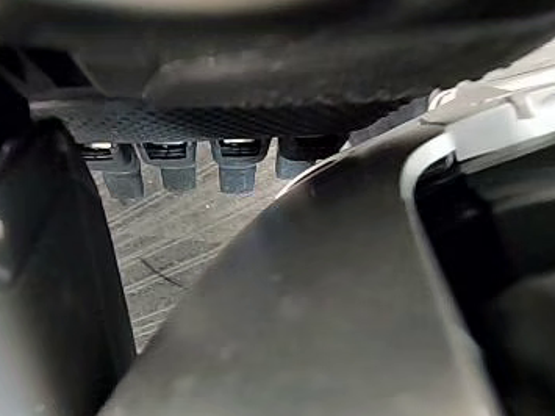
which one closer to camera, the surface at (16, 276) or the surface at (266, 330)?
surface at (16, 276)
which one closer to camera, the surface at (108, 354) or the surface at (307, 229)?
surface at (108, 354)
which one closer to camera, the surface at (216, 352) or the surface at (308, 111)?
surface at (216, 352)
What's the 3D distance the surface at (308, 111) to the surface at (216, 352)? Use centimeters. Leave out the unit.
4.4
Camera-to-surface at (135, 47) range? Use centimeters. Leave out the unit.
5.2
